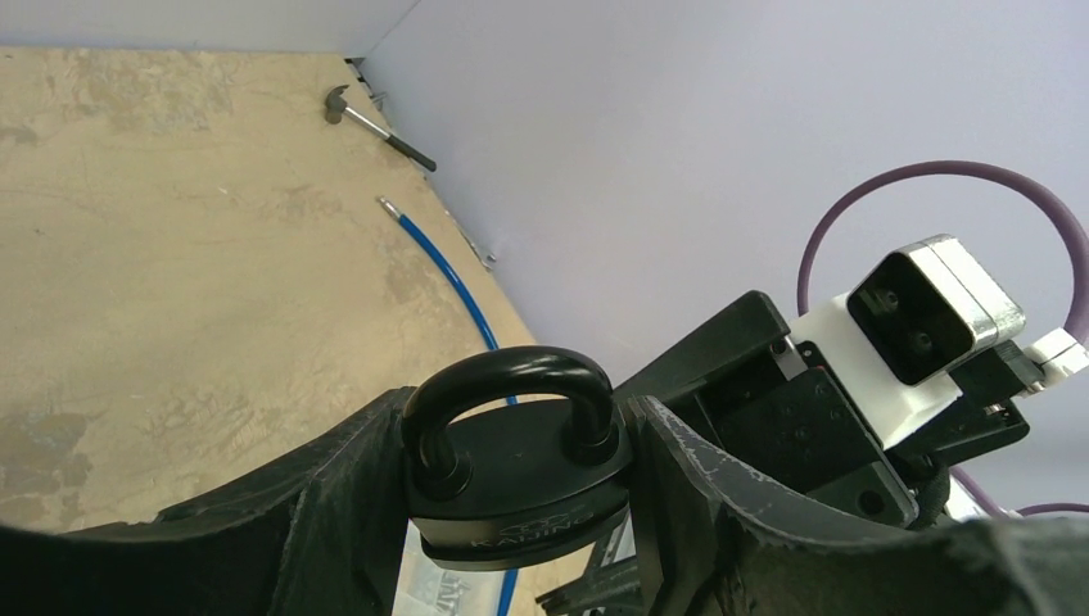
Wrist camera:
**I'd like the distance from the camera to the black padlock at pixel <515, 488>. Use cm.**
11.5 cm

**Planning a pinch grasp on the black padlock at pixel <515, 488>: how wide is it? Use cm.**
4.7 cm

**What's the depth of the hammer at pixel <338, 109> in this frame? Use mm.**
654 mm

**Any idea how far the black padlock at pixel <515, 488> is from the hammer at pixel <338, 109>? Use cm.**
65.4 cm

